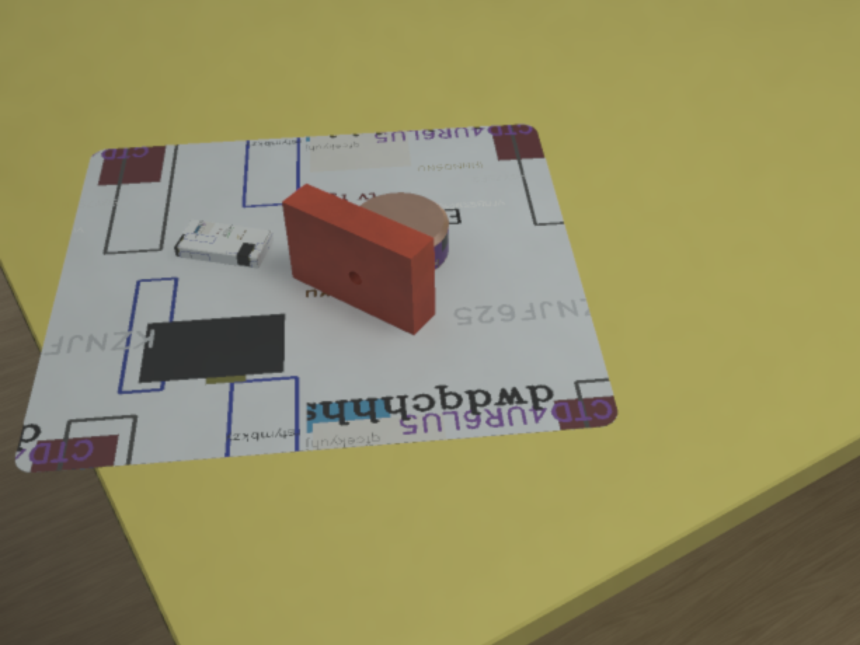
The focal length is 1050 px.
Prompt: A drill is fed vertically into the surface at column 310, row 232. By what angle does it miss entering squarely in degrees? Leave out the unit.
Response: 90

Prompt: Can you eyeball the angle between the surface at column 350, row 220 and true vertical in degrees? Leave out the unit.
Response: 90

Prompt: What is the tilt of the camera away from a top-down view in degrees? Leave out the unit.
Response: 47

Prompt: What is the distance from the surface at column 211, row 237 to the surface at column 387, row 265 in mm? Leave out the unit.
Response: 191

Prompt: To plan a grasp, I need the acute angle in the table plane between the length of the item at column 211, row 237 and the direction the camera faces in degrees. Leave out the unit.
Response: 76

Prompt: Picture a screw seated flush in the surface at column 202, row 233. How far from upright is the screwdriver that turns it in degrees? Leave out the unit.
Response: 0

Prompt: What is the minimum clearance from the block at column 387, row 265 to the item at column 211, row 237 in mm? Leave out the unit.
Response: 32

